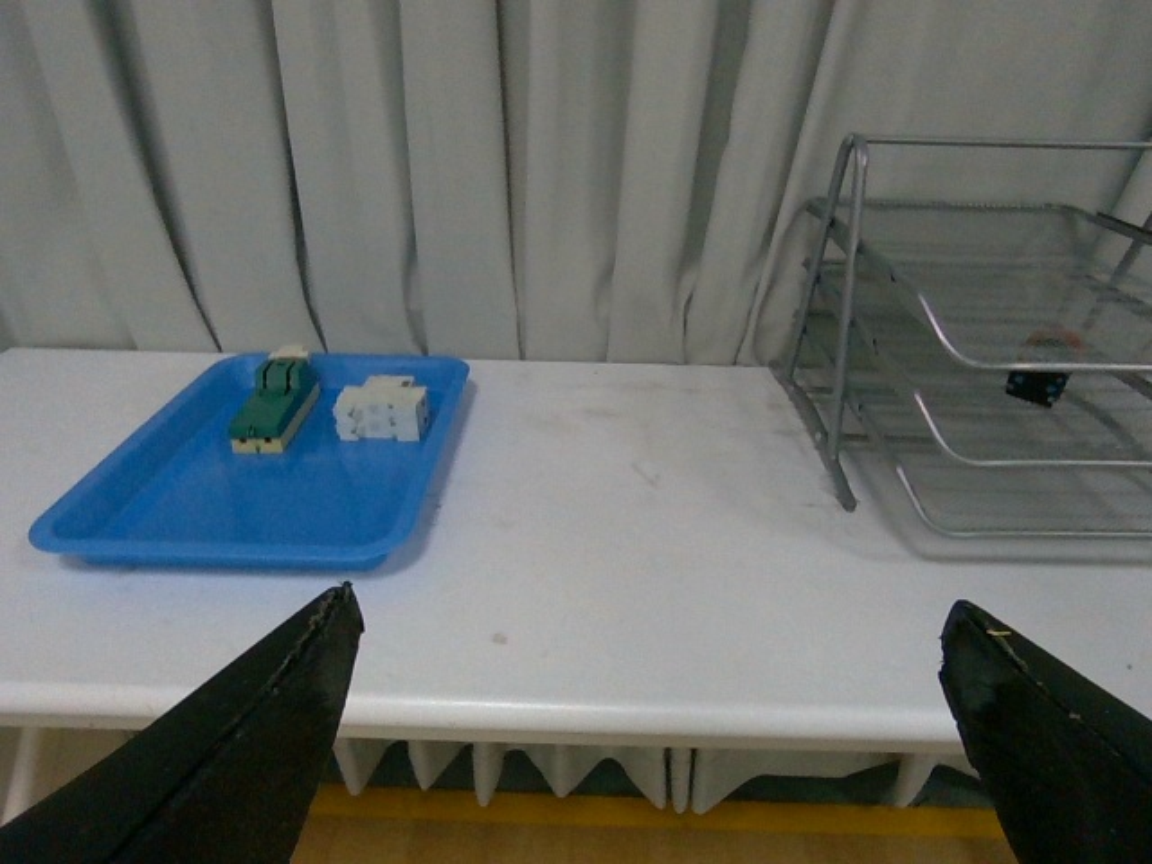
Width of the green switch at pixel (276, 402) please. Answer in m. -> 0.057
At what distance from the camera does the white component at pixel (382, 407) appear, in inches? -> 25.1
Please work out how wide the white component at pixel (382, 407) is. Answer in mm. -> 82
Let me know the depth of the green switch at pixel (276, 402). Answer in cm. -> 65.5
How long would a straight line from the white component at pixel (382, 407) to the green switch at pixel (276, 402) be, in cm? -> 10.4
